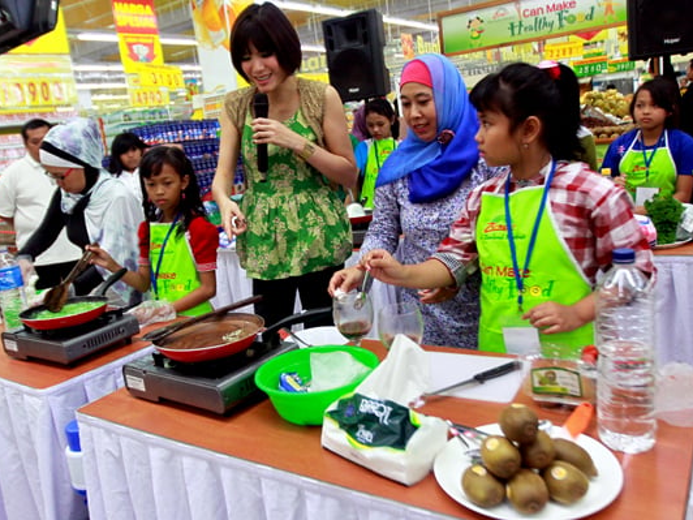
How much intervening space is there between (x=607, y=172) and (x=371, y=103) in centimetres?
192

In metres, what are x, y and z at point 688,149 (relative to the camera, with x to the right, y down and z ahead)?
(2.11, -0.68, 3.58)

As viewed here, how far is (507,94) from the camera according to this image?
54.5 inches

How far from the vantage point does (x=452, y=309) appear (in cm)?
182

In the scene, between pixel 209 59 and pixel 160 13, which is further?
pixel 160 13

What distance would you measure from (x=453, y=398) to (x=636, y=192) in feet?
9.45

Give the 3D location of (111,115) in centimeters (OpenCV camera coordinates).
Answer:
(-344, -212, 834)

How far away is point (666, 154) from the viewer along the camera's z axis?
367 centimetres

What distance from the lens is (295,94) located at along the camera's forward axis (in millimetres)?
2005

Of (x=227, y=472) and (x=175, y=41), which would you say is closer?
(x=227, y=472)

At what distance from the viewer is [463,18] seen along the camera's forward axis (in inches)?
228

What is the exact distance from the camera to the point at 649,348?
996 millimetres

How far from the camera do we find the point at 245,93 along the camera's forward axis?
2.01 m

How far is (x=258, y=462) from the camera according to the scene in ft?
3.56

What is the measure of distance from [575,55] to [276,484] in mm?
9519

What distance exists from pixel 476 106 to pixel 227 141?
3.14 ft

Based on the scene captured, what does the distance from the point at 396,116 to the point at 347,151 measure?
3183 millimetres

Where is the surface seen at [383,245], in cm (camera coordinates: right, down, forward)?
(12, -5, 190)

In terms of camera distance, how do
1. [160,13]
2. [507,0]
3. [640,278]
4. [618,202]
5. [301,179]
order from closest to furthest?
[640,278] < [618,202] < [301,179] < [507,0] < [160,13]

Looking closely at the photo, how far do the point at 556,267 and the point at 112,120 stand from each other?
8.10 metres

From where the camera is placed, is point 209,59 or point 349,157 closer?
point 349,157

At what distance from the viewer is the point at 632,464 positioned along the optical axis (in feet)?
3.05

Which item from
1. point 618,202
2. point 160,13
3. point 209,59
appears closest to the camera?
point 618,202
